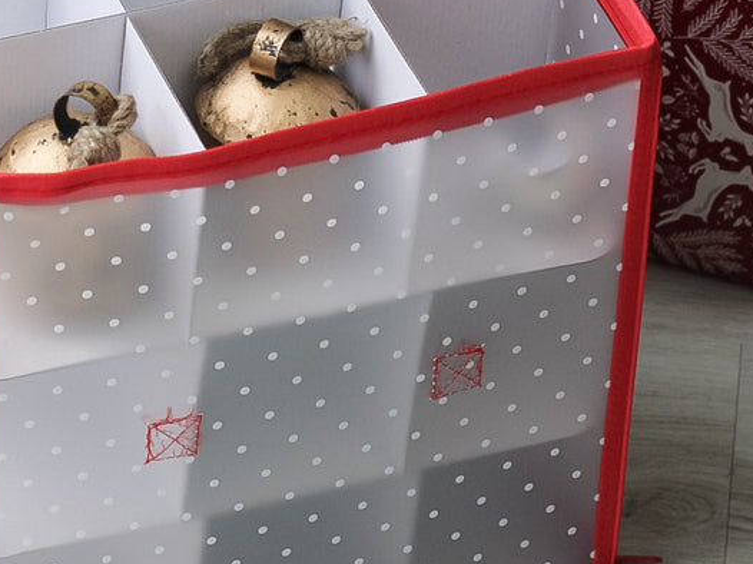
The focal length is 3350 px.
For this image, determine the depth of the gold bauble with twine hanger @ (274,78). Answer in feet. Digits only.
4.6

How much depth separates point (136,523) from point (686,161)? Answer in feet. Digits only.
0.9

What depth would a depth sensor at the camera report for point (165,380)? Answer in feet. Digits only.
4.4

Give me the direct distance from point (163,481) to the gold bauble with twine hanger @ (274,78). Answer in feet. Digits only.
0.6

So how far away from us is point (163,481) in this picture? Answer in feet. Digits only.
4.5

